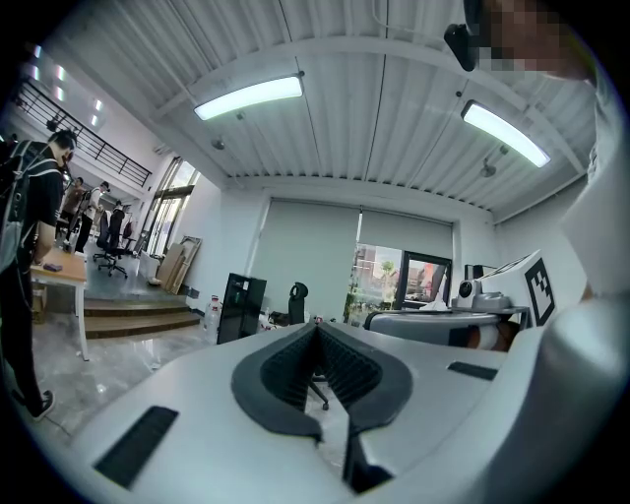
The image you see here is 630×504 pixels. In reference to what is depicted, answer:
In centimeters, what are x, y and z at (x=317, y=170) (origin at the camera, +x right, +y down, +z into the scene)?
(4.0, -136.1, 233.9)

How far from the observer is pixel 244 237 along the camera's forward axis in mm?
2603

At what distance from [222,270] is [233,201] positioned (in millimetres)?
1441

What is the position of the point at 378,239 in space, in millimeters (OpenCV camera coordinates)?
(1085, -194, 2427)

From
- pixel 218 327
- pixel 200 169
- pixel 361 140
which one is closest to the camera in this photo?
pixel 361 140

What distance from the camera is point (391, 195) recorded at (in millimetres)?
2216

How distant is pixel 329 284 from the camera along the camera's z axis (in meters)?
2.386

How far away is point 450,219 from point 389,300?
1.887m

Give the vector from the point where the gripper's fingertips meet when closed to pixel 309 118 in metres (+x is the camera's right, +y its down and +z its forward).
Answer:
(-0.071, -1.582, 1.270)

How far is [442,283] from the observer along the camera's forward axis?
2.206 m

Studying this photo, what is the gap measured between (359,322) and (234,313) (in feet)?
6.253

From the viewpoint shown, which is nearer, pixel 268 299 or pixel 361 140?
pixel 361 140

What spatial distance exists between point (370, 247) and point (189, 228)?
13.075 ft

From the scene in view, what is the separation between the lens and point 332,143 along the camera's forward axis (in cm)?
170.2

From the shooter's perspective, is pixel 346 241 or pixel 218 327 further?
pixel 346 241

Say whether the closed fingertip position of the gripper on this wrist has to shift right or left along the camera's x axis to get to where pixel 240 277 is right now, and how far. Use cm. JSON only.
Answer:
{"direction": "left", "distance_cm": 99.2}

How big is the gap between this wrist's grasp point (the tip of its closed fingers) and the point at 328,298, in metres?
2.358

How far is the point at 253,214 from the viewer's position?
268.5 cm

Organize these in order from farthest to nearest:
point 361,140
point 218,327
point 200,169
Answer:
point 200,169 → point 218,327 → point 361,140

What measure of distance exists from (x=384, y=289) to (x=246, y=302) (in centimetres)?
210.9

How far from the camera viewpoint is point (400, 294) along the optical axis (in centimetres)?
222.5

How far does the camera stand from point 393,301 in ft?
7.388

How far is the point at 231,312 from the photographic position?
1.739m

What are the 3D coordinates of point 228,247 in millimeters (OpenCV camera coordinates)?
(-1643, -66, 2607)

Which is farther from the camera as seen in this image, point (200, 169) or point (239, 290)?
point (200, 169)

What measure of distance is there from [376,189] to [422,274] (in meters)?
1.684

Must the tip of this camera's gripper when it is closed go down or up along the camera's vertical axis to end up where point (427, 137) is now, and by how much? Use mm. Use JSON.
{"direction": "up", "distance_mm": 1356}
